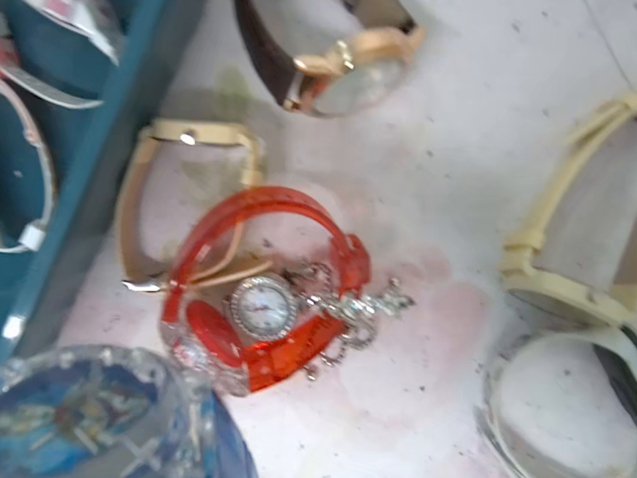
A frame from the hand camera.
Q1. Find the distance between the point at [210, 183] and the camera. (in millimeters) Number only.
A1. 197

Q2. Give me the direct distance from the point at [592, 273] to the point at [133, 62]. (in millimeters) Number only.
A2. 175

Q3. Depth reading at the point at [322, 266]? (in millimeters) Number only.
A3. 191

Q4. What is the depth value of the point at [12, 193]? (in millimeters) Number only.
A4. 191

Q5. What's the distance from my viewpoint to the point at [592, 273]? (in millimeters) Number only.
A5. 199

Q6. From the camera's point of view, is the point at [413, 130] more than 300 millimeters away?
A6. no

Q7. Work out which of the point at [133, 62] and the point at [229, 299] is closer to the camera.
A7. point at [133, 62]

